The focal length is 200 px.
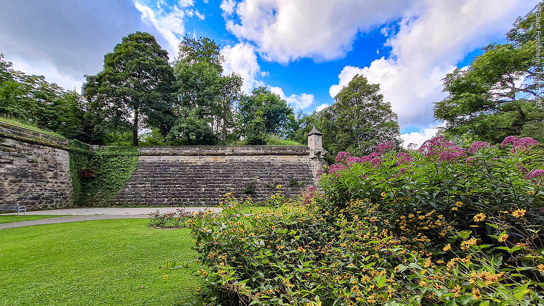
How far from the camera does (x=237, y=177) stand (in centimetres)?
1373

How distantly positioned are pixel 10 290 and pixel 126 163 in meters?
13.1

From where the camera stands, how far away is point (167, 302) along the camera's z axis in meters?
2.35

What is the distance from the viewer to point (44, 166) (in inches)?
425

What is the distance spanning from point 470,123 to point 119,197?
78.9ft

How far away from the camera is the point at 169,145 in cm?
1984

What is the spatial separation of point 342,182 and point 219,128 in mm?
22605

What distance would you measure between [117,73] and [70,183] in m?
9.90

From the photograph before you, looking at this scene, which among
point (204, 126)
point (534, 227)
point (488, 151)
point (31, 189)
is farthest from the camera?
point (204, 126)

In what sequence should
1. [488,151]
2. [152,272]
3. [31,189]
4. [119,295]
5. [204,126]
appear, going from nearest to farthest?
[488,151]
[119,295]
[152,272]
[31,189]
[204,126]

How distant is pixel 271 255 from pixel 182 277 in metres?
1.94

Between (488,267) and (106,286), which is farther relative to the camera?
(106,286)

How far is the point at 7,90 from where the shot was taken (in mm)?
13812

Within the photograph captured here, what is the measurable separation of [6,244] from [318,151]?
14.4 metres

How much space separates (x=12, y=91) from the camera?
14242 millimetres

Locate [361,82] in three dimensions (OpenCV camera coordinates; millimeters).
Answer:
(9418, -7462, 20609)

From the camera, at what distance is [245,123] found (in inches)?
997

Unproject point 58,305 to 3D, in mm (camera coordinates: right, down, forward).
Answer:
(-2564, 1832, 2342)

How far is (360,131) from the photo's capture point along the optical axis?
790 inches

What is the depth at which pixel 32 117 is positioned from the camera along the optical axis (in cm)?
1530

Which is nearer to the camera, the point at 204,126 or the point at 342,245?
the point at 342,245

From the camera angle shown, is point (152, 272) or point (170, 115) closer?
point (152, 272)

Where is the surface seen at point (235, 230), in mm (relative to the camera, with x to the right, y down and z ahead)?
(-386, 818, 2072)
